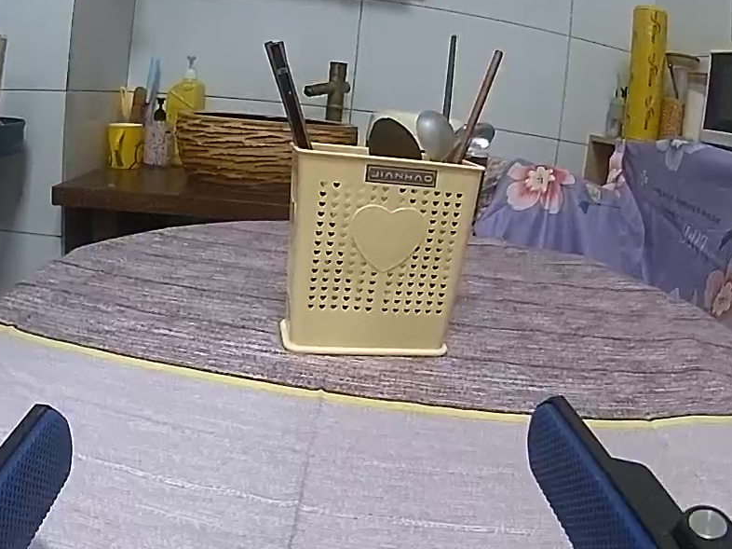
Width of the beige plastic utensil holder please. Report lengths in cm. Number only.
13.5
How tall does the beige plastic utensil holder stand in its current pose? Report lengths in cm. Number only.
14.3
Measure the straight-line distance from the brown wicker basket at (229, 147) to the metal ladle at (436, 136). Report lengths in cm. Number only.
66.5
